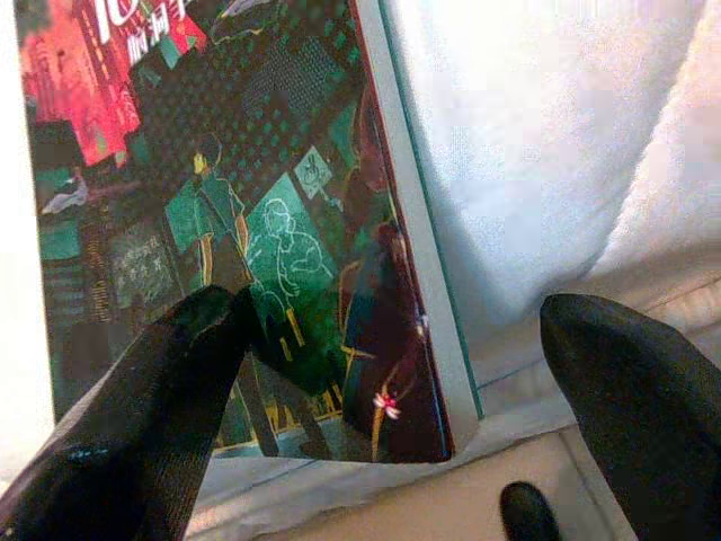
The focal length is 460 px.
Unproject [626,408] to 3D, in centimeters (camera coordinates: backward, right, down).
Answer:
(-7.4, 4.3, 2.3)

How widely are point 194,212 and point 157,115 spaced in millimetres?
36

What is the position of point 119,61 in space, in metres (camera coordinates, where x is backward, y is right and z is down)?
(-0.135, -0.072, -0.061)

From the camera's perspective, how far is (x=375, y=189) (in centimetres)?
8.9

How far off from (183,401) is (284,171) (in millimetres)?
52

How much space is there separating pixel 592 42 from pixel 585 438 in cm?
7.4

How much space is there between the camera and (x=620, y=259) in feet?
0.324

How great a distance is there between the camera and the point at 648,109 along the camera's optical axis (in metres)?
0.086

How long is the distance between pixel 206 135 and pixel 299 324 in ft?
0.179

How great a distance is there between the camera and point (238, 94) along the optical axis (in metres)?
0.109

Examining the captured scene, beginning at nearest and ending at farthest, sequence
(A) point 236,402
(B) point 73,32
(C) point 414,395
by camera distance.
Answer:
(C) point 414,395 → (A) point 236,402 → (B) point 73,32

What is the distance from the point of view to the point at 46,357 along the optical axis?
0.154m

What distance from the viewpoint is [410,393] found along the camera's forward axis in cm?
8.2

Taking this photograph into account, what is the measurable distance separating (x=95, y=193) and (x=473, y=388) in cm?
13.0

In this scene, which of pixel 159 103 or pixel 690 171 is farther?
pixel 159 103

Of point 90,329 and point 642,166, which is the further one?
point 90,329

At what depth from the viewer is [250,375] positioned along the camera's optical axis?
107mm

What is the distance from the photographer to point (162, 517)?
2.56 inches

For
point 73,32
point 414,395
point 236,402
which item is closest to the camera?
point 414,395

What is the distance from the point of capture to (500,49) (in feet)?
0.293

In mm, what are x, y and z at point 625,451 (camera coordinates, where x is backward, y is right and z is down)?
(-74, 44, 31)

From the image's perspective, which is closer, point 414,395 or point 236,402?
point 414,395

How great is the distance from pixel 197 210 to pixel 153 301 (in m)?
0.031
